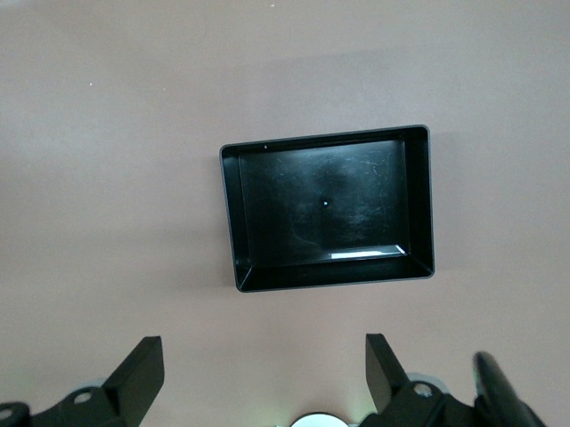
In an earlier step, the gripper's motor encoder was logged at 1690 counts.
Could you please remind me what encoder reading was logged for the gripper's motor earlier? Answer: 1690 counts
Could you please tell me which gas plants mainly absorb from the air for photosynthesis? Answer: Carbon dioxide
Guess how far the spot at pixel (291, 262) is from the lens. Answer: about 65.9 cm
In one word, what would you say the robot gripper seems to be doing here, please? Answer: Reaching
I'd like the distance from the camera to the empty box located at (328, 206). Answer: about 63.9 cm
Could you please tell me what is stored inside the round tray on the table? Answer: The tray is rectangular and empty.
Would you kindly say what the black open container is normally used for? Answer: Holding or carrying small items
